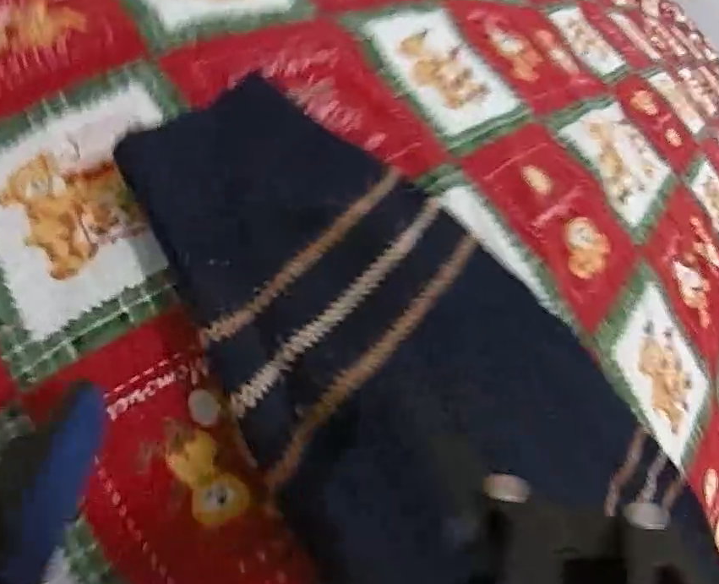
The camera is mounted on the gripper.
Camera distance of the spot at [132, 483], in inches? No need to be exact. 5 inches
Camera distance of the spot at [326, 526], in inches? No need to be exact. 5 inches
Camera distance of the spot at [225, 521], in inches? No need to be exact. 5 inches
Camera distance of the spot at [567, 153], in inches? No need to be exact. 11 inches
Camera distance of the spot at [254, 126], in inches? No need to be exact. 7 inches
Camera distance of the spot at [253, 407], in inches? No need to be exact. 5 inches
